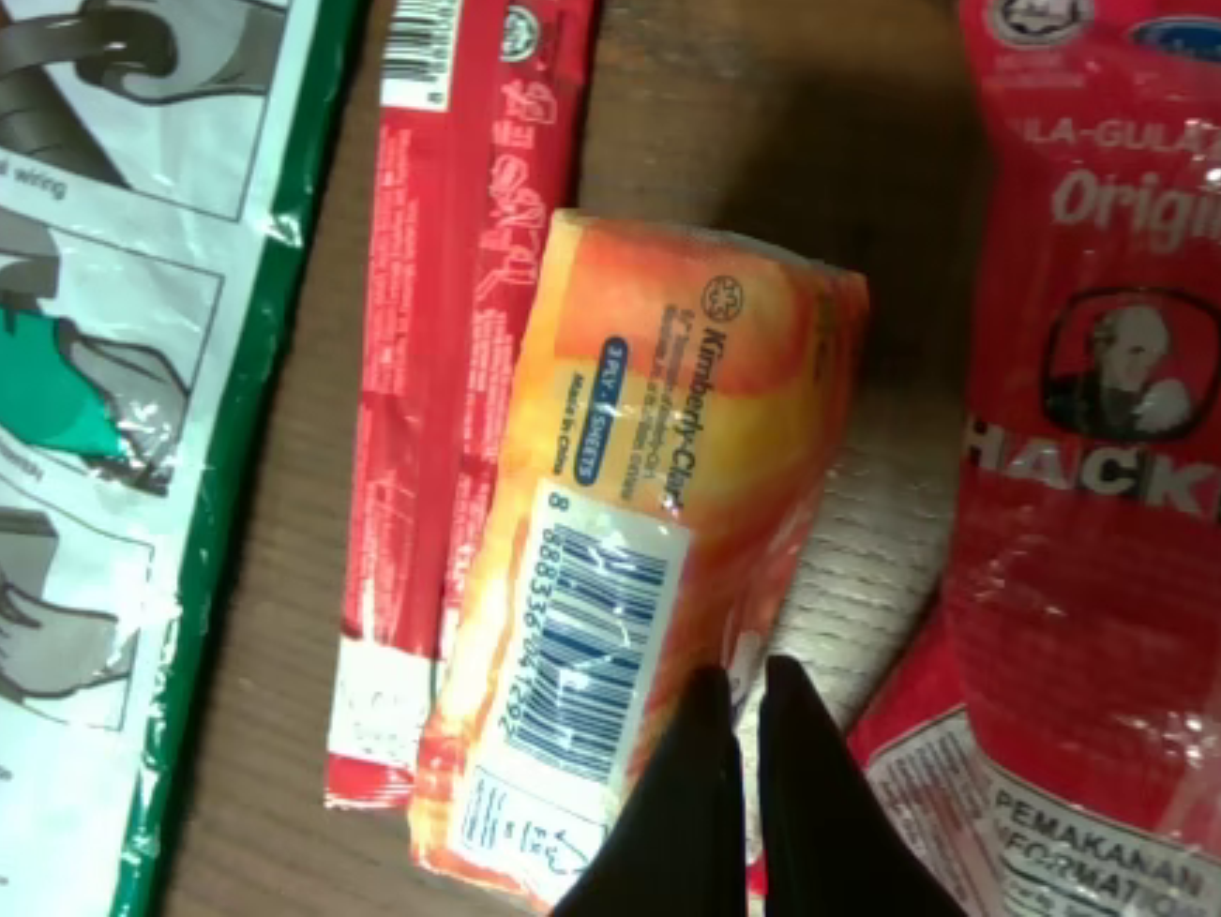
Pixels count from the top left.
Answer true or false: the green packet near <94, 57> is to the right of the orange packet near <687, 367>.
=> false
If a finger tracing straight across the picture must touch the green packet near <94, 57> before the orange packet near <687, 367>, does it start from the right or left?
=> left
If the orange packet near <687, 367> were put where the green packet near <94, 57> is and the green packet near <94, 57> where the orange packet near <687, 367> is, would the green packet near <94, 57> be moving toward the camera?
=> yes
